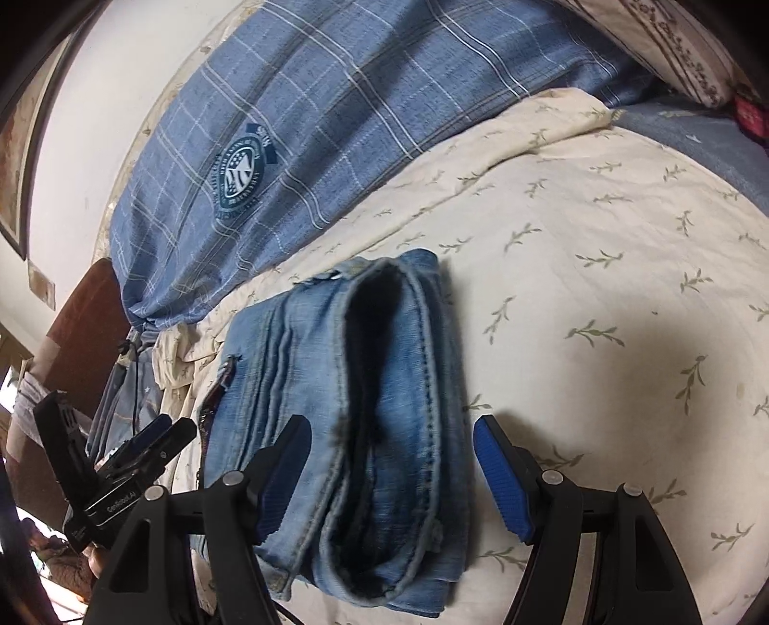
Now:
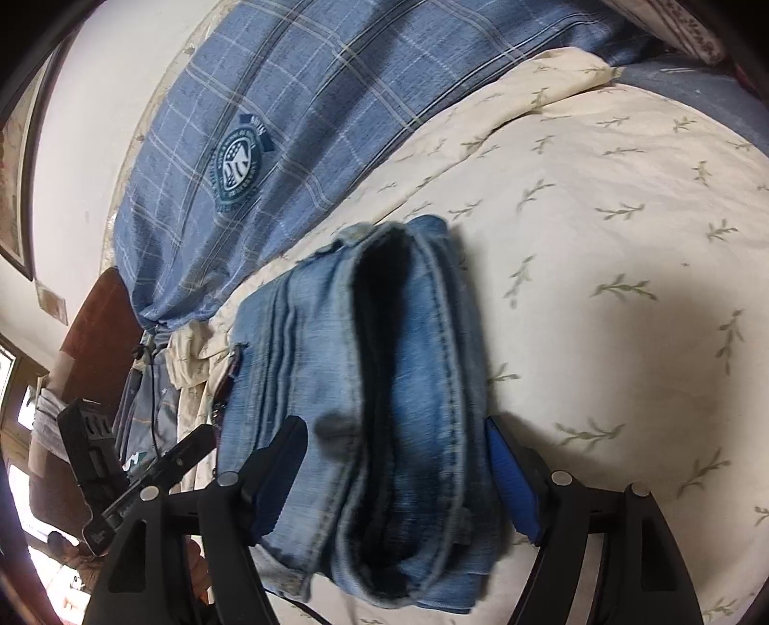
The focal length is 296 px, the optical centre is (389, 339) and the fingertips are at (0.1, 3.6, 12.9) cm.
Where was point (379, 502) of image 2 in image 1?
[359, 512]
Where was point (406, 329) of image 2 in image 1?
[392, 357]
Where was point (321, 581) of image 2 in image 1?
[300, 582]
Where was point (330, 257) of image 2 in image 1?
[328, 286]
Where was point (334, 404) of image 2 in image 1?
[322, 420]
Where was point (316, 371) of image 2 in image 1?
[306, 389]
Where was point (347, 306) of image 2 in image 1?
[340, 334]
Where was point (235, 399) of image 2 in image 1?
[226, 408]
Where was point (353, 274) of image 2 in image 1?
[347, 305]
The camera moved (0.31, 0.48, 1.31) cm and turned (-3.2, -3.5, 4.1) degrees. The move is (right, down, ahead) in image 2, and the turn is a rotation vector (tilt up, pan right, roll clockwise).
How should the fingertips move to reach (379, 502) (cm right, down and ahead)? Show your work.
Match in image 1: (359, 512)
Lens distortion: too large to triangulate
Estimated depth ≈ 11.2 cm
Right of the camera ≈ -0.4 cm
Down from the camera ≈ 6.9 cm
Offset = (right, down, depth) - fingertips = (-0.4, 6.9, 11.2) - (0.1, 3.6, 12.9) = (-0.5, 3.3, -1.7) cm
Between the fingers? no
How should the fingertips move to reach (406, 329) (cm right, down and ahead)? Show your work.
Match in image 1: (392, 357)
Lens distortion: small
Corrected for the turn = (392, 357) rotated by (3.2, 3.5, -4.1) degrees = (411, 340)
Disparity in y = 340 - 329 = 11 px
Pixels from centre = 340 - 339 = 1 px
Depth = (focal length * move down - pixels from centre * move ahead) / disparity = (296 * 0.48 - 1 * 1.31) / 11 = (142.08 - 1.31) / 11 = 140.77 / 11 = 12.8 cm
Right of the camera = (x - centre x) * depth / focal length = (406 - 389) * 12.8 / 296 = 0.7 cm
Down from the camera = (y - centre y) * depth / focal length = (329 - 339) * 12.8 / 296 = -0.4 cm
Offset = (right, down, depth) - fingertips = (0.7, -0.4, 12.8) - (0.1, 3.6, 12.9) = (0.6, -4.0, -0.1) cm
Between the fingers? no
